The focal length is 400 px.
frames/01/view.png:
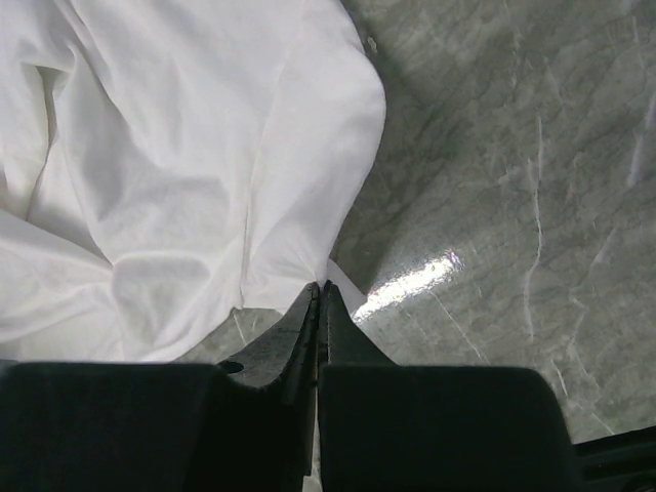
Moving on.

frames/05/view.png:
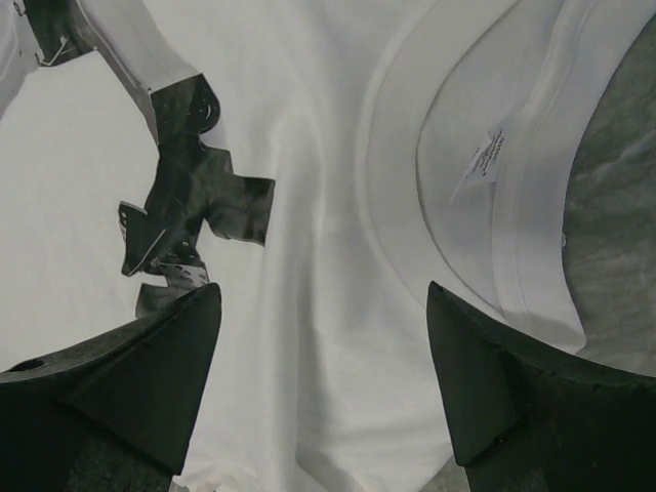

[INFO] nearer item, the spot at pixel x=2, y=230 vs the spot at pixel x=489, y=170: The spot at pixel x=489, y=170
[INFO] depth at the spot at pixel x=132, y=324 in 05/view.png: 0.104 metres
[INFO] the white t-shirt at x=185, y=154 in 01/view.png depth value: 0.287 metres
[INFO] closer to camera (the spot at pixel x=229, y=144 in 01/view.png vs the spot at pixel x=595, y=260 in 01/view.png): The spot at pixel x=595, y=260 in 01/view.png
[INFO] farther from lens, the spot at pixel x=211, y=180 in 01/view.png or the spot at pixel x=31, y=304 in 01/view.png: The spot at pixel x=31, y=304 in 01/view.png
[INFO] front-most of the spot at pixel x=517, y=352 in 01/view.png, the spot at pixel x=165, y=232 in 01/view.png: The spot at pixel x=517, y=352 in 01/view.png
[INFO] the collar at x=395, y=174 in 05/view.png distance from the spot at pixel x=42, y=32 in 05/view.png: 0.200 metres
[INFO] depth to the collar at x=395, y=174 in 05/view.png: 0.185 metres
